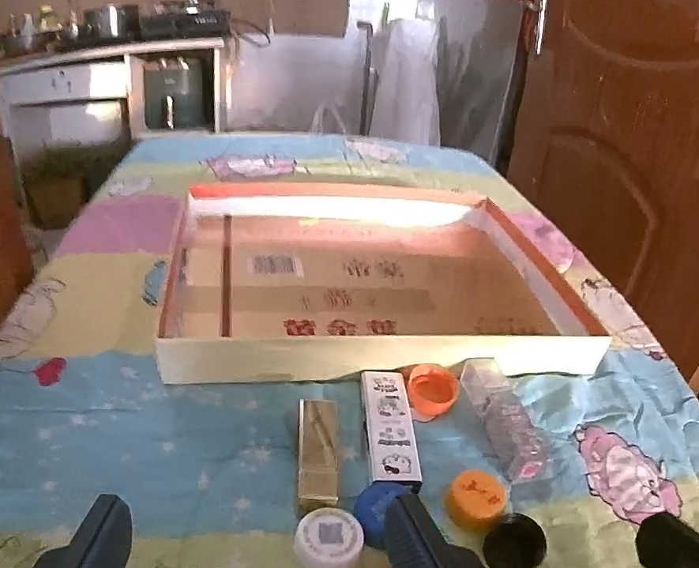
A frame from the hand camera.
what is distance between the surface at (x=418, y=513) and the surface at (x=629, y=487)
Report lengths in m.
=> I get 0.216 m.
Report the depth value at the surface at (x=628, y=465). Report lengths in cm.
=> Maybe 25.2 cm.
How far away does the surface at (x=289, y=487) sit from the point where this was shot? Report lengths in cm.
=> That's 21.4 cm.
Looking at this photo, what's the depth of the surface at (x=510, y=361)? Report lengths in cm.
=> The depth is 29.7 cm.
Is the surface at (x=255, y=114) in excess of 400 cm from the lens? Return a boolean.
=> False
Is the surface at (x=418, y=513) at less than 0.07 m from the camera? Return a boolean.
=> False
